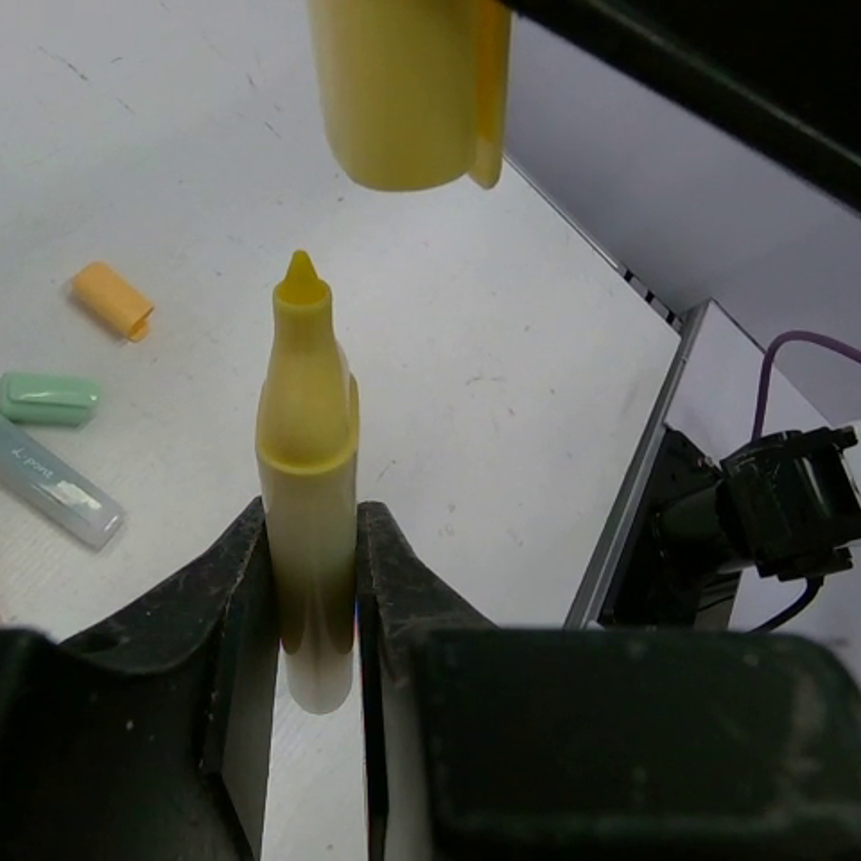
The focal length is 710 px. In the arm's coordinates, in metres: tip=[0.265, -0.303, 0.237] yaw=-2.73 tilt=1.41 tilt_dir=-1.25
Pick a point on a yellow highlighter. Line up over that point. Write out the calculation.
Yellow highlighter: at (311, 408)
Going straight down, the gripper lands at: (321, 516)
Error right in the picture: about -0.028 m
Error up in the picture: about -0.010 m, ignoring height (the point only appears above the landing spot because of the viewpoint)
Picture right, in the arm's axes = (cos(yaw), sin(yaw)) = (cos(-2.73), sin(-2.73)) = (-0.916, -0.400)
Picture up, in the arm's axes = (-sin(yaw), cos(yaw)) = (0.400, -0.916)
Move = error right * picture right + error up * picture up = -0.028 * (-0.916, -0.400) + (-0.010) * (0.400, -0.916) = (0.022, 0.020) m
Goal = tip + move = (0.265, -0.303) + (0.022, 0.020) = (0.287, -0.283) m
Length of the move = sqrt(0.022^2 + 0.020^2) = 0.030 m
Already lined up (within 0.02 m)? 0.030 >= 0.02, so no
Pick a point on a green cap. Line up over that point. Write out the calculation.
Green cap: at (34, 399)
Going straight down, the gripper lands at: (321, 516)
Error right in the picture: about -0.060 m
Error up in the picture: about 0.120 m
Picture right, in the arm's axes = (cos(yaw), sin(yaw)) = (cos(-2.73), sin(-2.73)) = (-0.916, -0.400)
Picture up, in the arm's axes = (-sin(yaw), cos(yaw)) = (0.400, -0.916)
Move = error right * picture right + error up * picture up = -0.060 * (-0.916, -0.400) + 0.120 * (0.400, -0.916) = (0.103, -0.086) m
Goal = tip + move = (0.265, -0.303) + (0.103, -0.086) = (0.368, -0.389) m
Length of the move = sqrt(0.103^2 + (-0.086)^2) = 0.134 m
Already lined up (within 0.02 m)? 0.134 >= 0.02, so no
